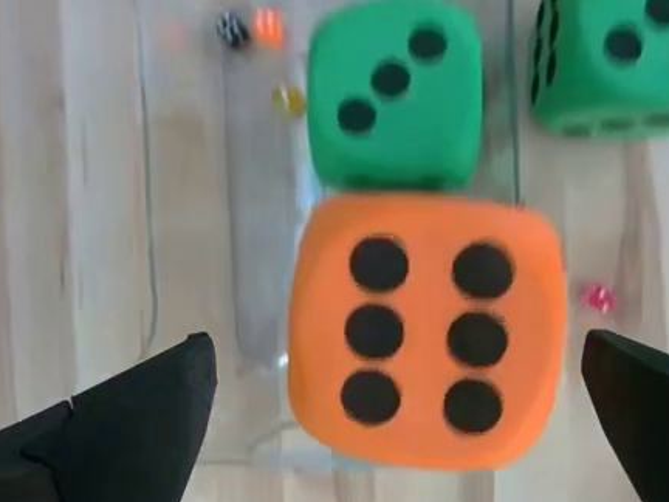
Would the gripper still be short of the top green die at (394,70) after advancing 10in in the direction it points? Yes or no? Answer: no
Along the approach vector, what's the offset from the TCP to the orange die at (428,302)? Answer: 3.5cm
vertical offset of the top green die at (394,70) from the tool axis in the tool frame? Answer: up: 6.4cm
